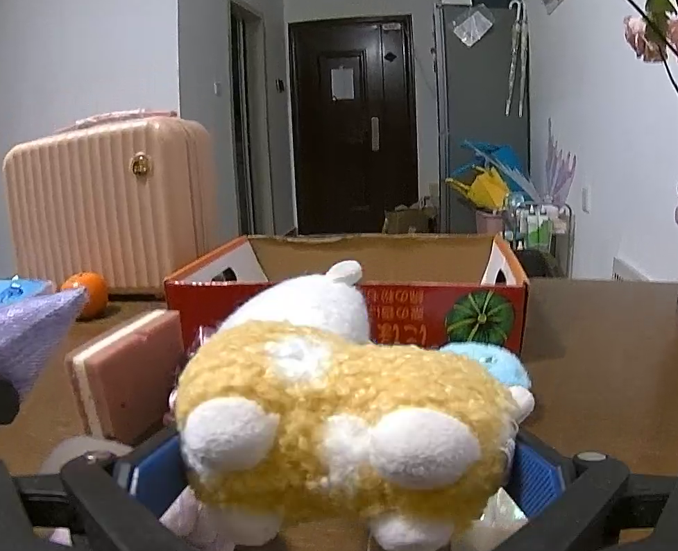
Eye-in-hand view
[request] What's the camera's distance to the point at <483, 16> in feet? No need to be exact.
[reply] Around 9 ft.
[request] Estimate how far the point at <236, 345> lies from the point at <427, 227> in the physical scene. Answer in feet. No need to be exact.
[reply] Looks like 14 ft.
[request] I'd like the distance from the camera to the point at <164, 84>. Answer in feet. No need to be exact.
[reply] The depth is 9 ft.
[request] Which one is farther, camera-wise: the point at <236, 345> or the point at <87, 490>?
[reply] The more distant is the point at <236, 345>.
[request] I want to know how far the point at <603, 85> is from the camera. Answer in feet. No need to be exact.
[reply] About 5 ft from the camera.
